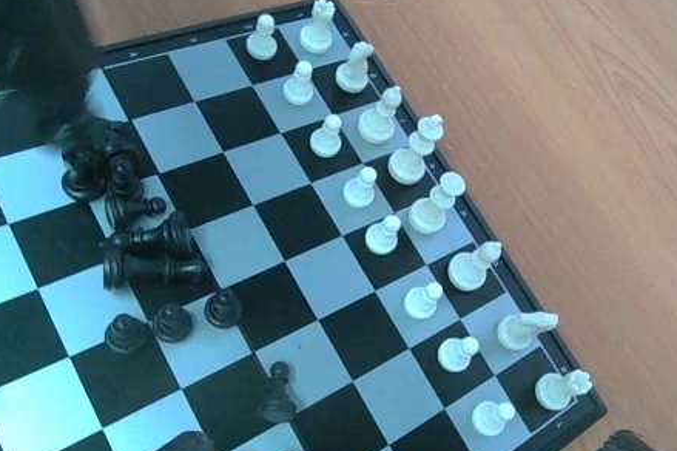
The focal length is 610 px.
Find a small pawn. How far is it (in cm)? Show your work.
Location: (261, 45)
Edge pixels: (262, 16), (262, 61)
Size in the image = 61 − 16 = 45 px
Physical size ≈ 2.3 cm
Depth = focal length × physical size ÷ size in the image = 610 × 2.3 ÷ 45 = 31.2 cm
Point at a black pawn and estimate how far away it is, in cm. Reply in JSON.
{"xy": [171, 323], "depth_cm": 23.7}
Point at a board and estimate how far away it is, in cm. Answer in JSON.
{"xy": [40, 416], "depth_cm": 22.3}
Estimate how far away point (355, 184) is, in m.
0.30
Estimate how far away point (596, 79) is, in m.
0.43
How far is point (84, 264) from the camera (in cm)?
25.0
